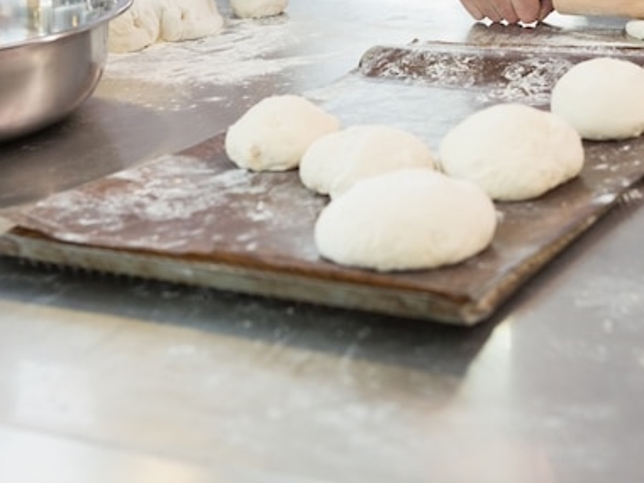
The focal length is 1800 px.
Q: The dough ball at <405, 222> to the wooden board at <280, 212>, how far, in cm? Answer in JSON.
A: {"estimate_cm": 14.4}
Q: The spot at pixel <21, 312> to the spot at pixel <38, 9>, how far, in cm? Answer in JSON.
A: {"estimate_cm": 55.2}
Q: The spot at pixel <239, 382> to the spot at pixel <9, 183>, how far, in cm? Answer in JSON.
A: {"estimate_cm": 39.2}
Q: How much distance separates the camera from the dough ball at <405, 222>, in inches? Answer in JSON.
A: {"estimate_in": 48.8}
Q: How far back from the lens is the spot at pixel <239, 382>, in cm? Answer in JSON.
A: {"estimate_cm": 119.1}
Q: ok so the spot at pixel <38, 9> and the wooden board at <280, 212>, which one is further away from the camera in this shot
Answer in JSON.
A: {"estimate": "spot at pixel <38, 9>"}
